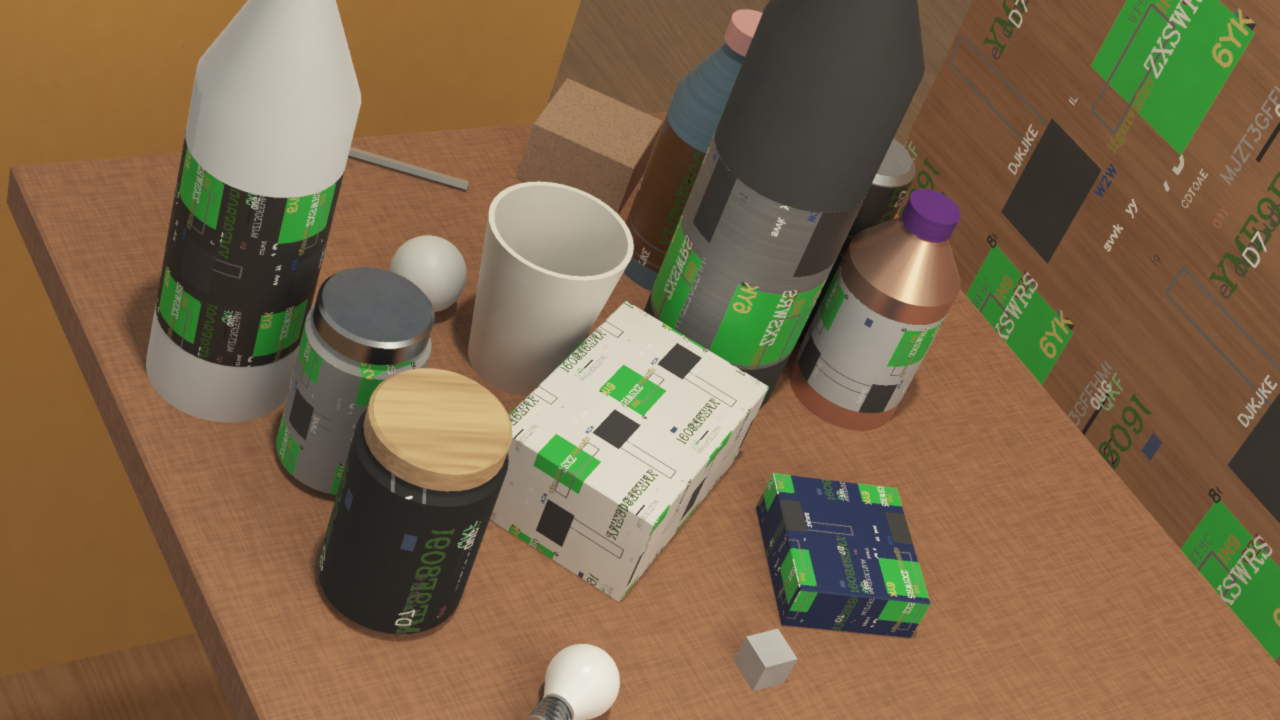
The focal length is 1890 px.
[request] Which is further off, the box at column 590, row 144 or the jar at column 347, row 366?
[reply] box
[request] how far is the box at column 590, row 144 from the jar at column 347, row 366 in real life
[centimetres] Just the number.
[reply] 32.3
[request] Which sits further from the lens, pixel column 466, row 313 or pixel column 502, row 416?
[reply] pixel column 466, row 313
